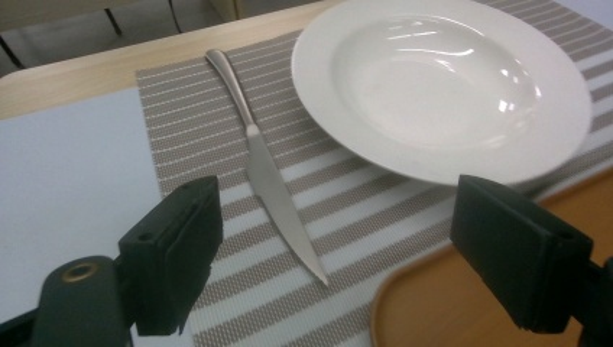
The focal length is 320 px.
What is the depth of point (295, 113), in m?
0.250
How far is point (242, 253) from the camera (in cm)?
18.5
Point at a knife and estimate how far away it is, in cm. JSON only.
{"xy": [263, 164], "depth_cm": 21.9}
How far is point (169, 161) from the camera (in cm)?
22.2
